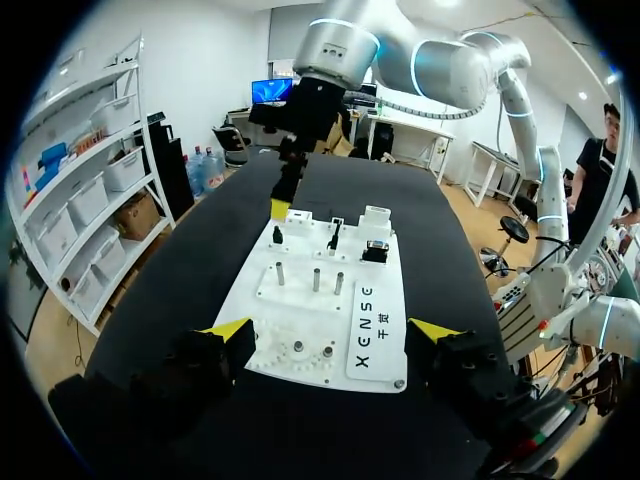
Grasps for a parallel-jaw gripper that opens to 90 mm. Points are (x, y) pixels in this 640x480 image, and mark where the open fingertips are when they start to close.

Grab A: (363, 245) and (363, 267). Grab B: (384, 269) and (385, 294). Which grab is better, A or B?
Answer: A

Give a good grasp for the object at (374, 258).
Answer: [[356, 255], [390, 261]]

